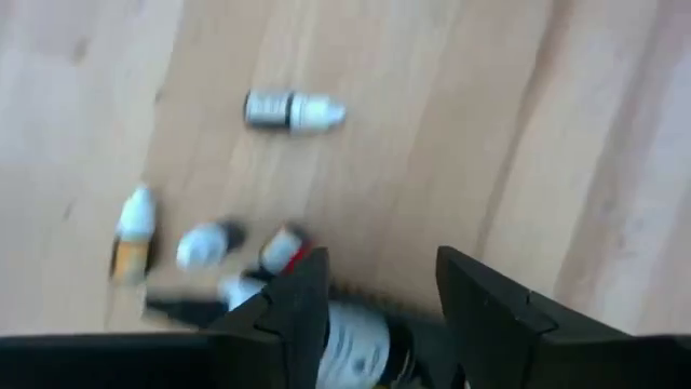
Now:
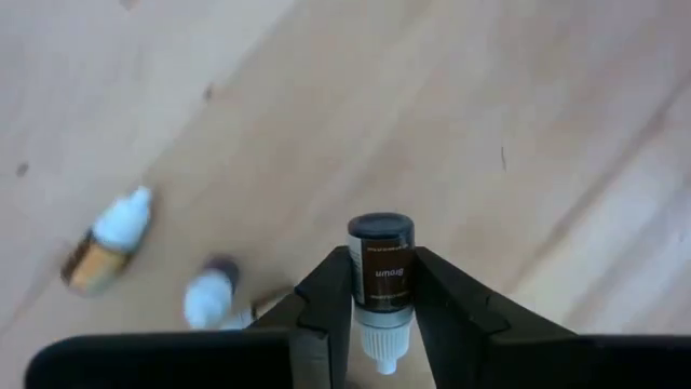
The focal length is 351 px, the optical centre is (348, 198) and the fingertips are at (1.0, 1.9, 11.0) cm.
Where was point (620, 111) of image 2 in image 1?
out of view
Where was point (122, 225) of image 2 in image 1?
[135, 221]
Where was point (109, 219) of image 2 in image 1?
[123, 221]
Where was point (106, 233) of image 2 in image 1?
[125, 231]
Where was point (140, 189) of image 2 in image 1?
[138, 191]
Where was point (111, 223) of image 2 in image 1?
[126, 222]
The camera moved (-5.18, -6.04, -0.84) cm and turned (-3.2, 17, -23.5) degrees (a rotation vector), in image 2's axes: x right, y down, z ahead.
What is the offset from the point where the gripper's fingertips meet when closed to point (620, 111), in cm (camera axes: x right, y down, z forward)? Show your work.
In image 1: out of view, so can't triangulate
Depth ≈ 18.8 cm
Right of the camera ≈ 14.8 cm
Down from the camera ≈ -4.7 cm
From the fingertips = (right, down, depth) - fingertips = (14.8, -4.7, 18.8) - (1.0, 1.9, 11.0) = (13.8, -6.6, 7.8) cm
Is that point where the fingertips would close? no
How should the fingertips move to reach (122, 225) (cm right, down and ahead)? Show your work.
In image 1: (135, 221)
Lens distortion: small
Corrected for the turn = (135, 221) rotated by (3.2, -17, 23.5) degrees = (-27, 68)
Shift in y = 68 - 225 = -157 px
Pixels from centre = 68 - 198 = -130 px
Depth = (focal length * move down - pixels from centre * move ahead) / shift = (351 * (-6.04) - (-130) * (-0.84)) / (-157) = (-2120.04 - 109.2) / (-157) = -2229.24 / (-157) = 14.2 cm
Right of the camera ≈ -9.3 cm
Down from the camera ≈ 1.1 cm
From the fingertips = (right, down, depth) - fingertips = (-9.3, 1.1, 14.2) - (1.0, 1.9, 11.0) = (-10.3, -0.8, 3.2) cm
Is that point where the fingertips would close? no
